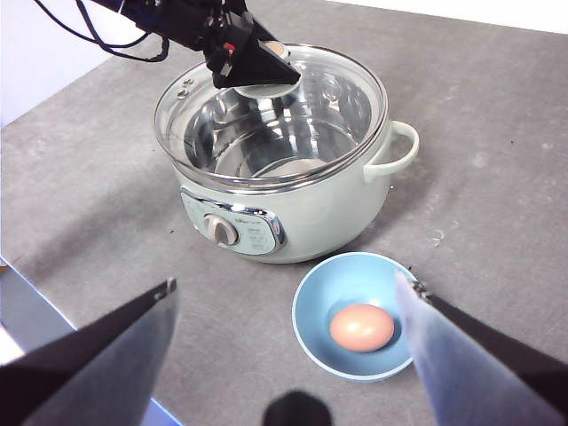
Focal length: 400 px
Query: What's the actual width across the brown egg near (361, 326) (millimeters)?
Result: Something like 42 millimeters.
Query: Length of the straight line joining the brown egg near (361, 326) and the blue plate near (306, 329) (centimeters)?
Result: Around 5.0 centimeters.
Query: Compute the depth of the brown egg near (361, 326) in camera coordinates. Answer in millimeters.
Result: Around 364 millimeters.
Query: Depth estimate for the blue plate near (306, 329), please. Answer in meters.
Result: Close to 0.369 meters.
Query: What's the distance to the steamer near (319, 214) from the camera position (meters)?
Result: It's about 0.378 meters away.
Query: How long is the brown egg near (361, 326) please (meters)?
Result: About 0.059 meters, I think.
